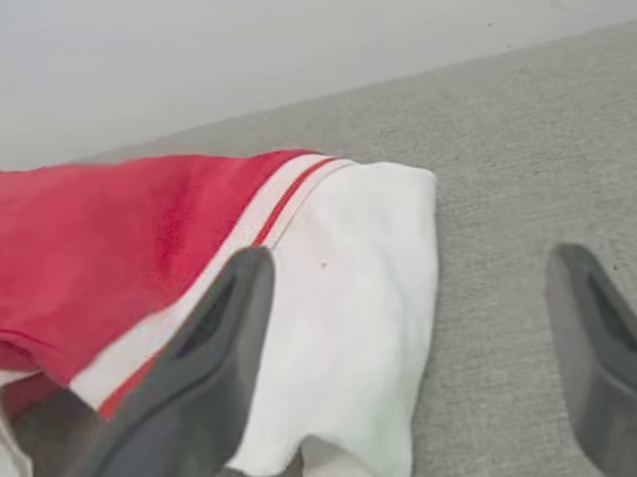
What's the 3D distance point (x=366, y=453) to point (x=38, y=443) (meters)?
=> ~0.120 metres
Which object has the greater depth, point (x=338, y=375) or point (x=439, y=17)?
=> Point (x=439, y=17)
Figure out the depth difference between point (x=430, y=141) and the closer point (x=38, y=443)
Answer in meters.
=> ~0.072 metres
